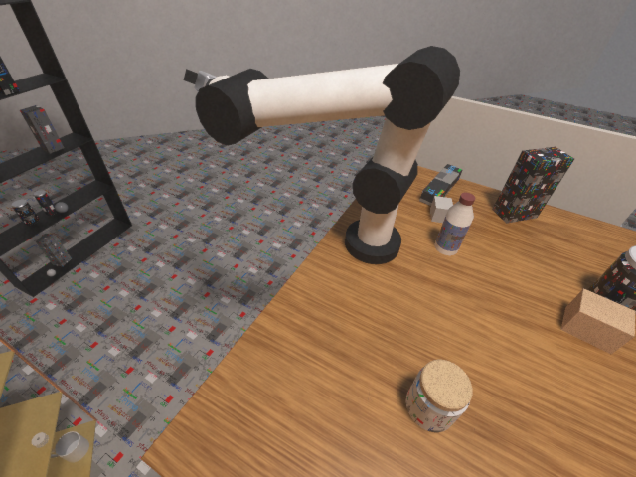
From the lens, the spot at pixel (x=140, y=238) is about 83.6 inches away.
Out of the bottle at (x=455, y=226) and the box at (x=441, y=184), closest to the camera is the bottle.
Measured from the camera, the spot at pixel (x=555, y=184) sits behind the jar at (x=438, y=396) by 14.7 inches.
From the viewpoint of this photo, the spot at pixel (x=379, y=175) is 24.3 inches away.
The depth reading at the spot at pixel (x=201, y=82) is 26.8 inches.
